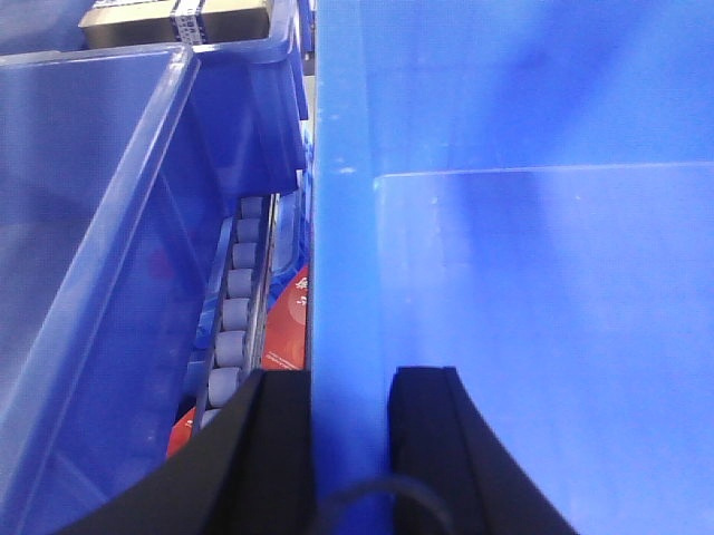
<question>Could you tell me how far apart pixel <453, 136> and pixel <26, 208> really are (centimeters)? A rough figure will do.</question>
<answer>Approximately 42 centimeters.</answer>
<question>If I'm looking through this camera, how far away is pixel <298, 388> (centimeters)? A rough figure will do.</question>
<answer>Roughly 11 centimeters.</answer>
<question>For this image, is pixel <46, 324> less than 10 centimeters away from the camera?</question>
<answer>nope</answer>
